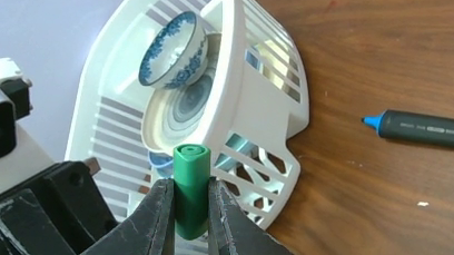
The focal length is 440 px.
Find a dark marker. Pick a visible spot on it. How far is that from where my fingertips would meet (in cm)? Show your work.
Where the fingertips would meet: pixel (191, 190), depth ≈ 14.9 cm
Dark marker: pixel (393, 125), depth ≈ 39.0 cm
Ahead = object depth − fingertip depth = 39.0 − 14.9 = 24.1 cm
Right of the fingertips ≈ 17.8 cm
Down from the fingertips ≈ -2.9 cm
Straight-line distance = √(ahead² + right² + down²) = √(24.1² + 17.8² + (-2.9)²) = 30.1 cm
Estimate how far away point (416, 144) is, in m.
0.38
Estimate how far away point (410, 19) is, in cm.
43.9
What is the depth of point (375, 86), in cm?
44.3
